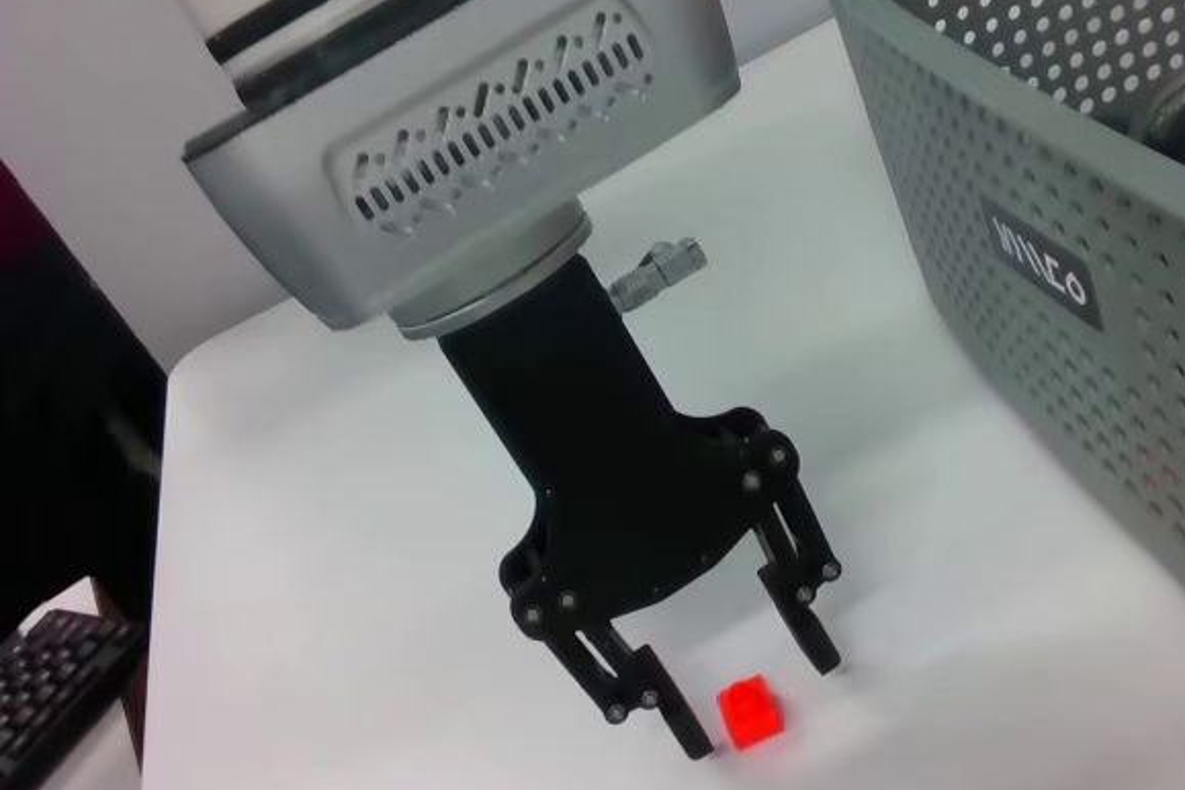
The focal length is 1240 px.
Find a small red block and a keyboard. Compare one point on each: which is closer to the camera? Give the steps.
Small red block: at (752, 711), depth ~ 37.0 cm
Keyboard: at (52, 674), depth ~ 87.1 cm
Compare the depths: 37.0 < 87.1
Closer: small red block
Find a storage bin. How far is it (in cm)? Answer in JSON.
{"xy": [1147, 357], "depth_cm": 29.4}
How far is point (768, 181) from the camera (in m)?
0.632
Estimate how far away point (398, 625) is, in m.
0.479
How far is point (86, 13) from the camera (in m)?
0.663
